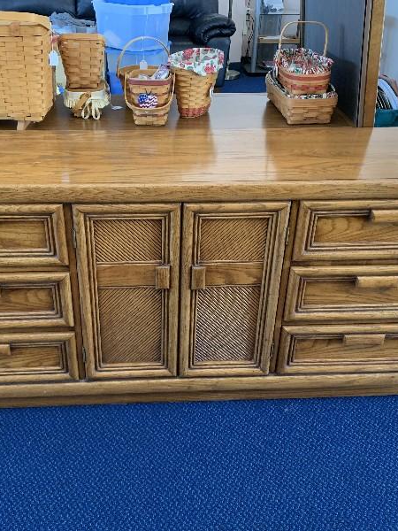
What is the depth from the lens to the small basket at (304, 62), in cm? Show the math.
Edges: (303, 20), (303, 95)
True size across the view ~ 22.7 cm
Size in pixels = 95 - 20 = 75 px
Focal length ~ 540 px
Depth = focal length * true size / size in pixels = 540 * 22.7 / 75 = 163.4 cm
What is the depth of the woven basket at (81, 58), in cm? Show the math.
Edges: (81, 33), (81, 90)
True size across the view ~ 17.7 cm
Size in pixels = 90 - 33 = 57 px
Depth = focal length * true size / size in pixels = 540 * 17.7 / 57 = 167.7 cm
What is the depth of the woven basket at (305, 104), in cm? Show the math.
Edges: (265, 85), (337, 102)
True size across the view ~ 22.6 cm
Size in pixels = sqrt((337 - 265)**2 + (102 - 85)**2) = 74 px
Depth = focal length * true size / size in pixels = 540 * 22.6 / 74 = 164.9 cm
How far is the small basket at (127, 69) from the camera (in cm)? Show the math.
Edges: (116, 76), (162, 42)
True size across the view ~ 18.4 cm
Size in pixels = sqrt((162 - 116)**2 + (76 - 42)**2) = 57 px
Depth = focal length * true size / size in pixels = 540 * 18.4 / 57 = 174.3 cm
